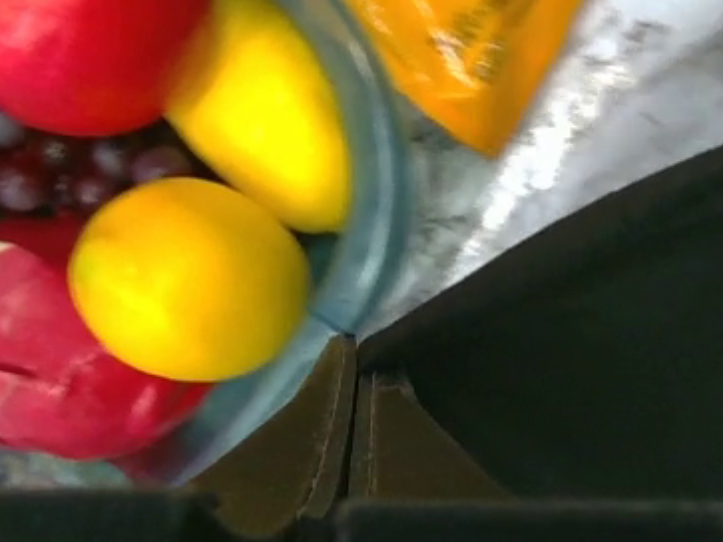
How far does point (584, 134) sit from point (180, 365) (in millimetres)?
158

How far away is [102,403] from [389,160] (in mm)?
141

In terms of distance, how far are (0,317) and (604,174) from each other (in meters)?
0.217

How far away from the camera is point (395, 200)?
221 mm

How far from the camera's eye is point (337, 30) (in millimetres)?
212

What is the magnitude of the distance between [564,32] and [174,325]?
0.153m

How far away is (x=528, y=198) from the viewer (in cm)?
28.6

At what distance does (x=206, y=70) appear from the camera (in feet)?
0.829

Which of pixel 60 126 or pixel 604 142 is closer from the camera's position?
pixel 60 126

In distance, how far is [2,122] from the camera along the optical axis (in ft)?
0.897

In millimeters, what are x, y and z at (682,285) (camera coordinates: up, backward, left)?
(-4, -231, -97)

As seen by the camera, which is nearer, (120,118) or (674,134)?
(120,118)

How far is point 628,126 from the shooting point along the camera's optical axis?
26.6cm

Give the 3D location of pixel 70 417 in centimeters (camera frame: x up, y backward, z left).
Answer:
(-5.1, -28.0, 10.2)

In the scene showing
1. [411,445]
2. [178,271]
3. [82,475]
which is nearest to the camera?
[411,445]

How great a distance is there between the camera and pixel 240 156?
0.856 ft

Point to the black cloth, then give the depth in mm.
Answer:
[714,349], 239 mm

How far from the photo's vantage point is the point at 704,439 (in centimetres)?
24.7
